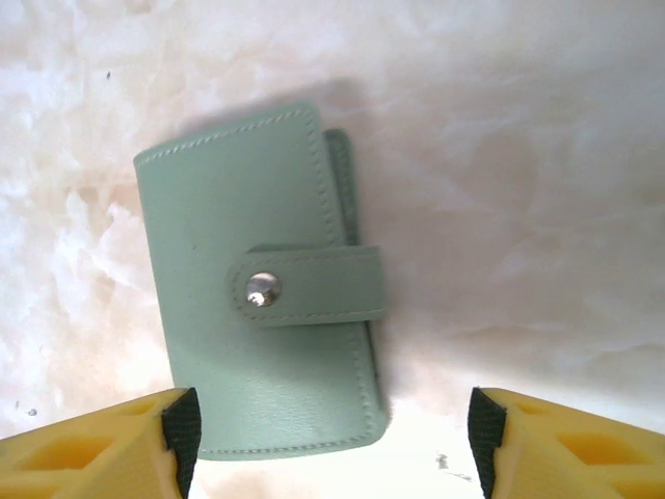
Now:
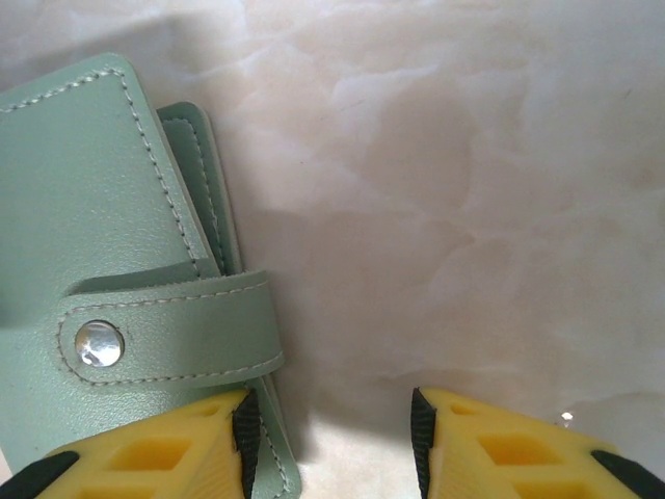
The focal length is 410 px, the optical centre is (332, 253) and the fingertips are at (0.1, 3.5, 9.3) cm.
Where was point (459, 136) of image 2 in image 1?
[528, 165]
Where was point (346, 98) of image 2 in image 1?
[451, 135]
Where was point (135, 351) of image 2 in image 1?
[284, 296]
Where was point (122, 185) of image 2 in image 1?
[294, 183]
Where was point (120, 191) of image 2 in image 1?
[292, 187]
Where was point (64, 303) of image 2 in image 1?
[243, 258]
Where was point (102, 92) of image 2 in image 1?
[293, 123]
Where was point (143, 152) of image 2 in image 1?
[312, 163]
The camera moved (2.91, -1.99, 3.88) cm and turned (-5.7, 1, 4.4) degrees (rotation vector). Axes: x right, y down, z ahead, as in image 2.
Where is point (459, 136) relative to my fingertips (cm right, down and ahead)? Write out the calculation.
Match in image 1: (528, 165)
Lens distortion: small
With the camera's turn undone = (528, 165) rotated by (5.7, -1, -4.4) degrees = (516, 107)
Disparity in x = 516 - 459 = 57 px
Pixels from centre = 516 - 332 = 184 px
Depth = (focal length × move right - pixels from centre × move ahead) / disparity = (410 × 2.91 - 184 × 3.88) / 57 = (1193.1 - 713.92) / 57 = 479.18 / 57 = 8.4 cm
Right of the camera = (x - centre x) × depth / focal length = (459 - 332) × 8.4 / 410 = 2.6 cm
Down from the camera = (y - centre y) × depth / focal length = (136 - 253) × 8.4 / 410 = -2.4 cm
From the fingertips = (right, down, depth) - fingertips = (2.6, -2.4, 8.4) - (0.1, 3.5, 9.3) = (2.5, -5.9, -0.9) cm
Is that point where the fingertips would close? no
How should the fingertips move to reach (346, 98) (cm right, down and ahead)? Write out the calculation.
Match in image 1: (451, 135)
Lens distortion: small
With the camera's turn undone = (451, 135) rotated by (5.7, -1, -4.4) degrees = (436, 81)
Disparity in x = 436 - 346 = 90 px
Pixels from centre = 436 - 332 = 104 px
Depth = (focal length × move right - pixels from centre × move ahead) / disparity = (410 × 2.91 - 104 × 3.88) / 90 = (1193.1 - 403.52) / 90 = 789.58 / 90 = 8.8 cm
Right of the camera = (x - centre x) × depth / focal length = (346 - 332) × 8.8 / 410 = 0.3 cm
Down from the camera = (y - centre y) × depth / focal length = (98 - 253) × 8.8 / 410 = -3.3 cm
From the fingertips = (right, down, depth) - fingertips = (0.3, -3.3, 8.8) - (0.1, 3.5, 9.3) = (0.2, -6.8, -0.5) cm
Is that point where the fingertips would close? no
